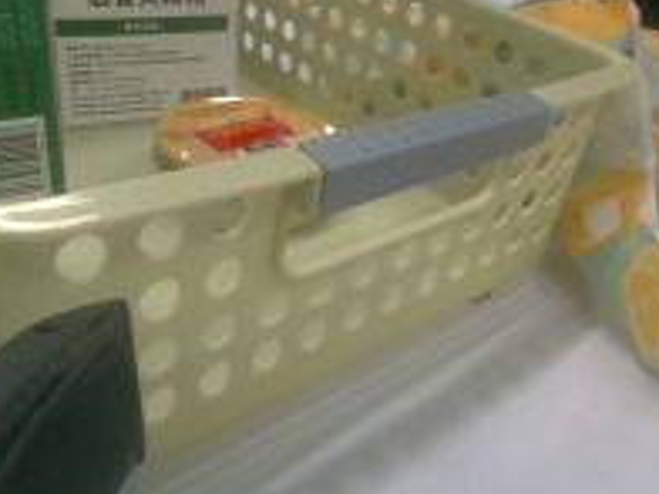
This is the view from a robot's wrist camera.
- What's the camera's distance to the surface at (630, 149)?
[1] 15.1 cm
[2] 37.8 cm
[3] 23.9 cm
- 3
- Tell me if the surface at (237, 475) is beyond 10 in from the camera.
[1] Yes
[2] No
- 2
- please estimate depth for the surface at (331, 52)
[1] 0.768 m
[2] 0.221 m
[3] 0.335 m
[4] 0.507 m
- 3
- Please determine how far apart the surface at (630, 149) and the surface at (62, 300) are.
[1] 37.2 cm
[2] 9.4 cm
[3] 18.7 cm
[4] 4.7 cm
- 3
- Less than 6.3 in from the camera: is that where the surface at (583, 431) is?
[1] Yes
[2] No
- 2
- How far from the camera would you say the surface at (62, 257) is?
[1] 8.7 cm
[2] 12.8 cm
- 2
